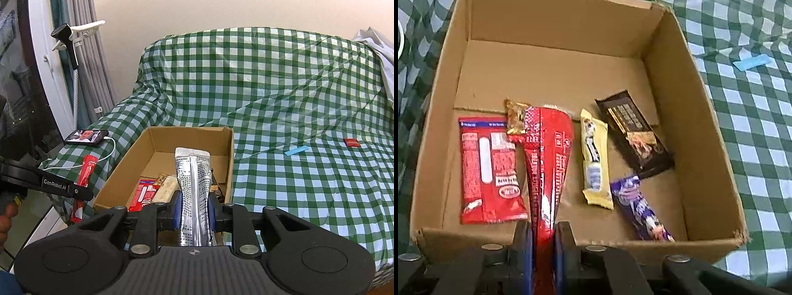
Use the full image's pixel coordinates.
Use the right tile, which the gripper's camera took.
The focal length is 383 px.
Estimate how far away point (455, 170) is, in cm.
39.2
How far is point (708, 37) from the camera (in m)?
0.635
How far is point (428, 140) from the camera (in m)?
0.303
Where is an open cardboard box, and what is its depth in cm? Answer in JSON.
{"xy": [688, 123], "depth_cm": 40.4}
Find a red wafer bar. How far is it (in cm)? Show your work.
Location: (489, 169)
Edge pixels: (462, 170), (515, 169)
Span in pixels = sqrt((515 - 462)**2 + (170 - 169)**2) = 53 px
True span ~ 5.4 cm
Distance = focal length * true span / span in pixels = 383 * 5.4 / 53 = 39.0 cm
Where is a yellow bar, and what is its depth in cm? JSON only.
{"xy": [596, 166], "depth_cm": 39.2}
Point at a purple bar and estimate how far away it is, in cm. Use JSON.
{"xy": [640, 207], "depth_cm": 36.4}
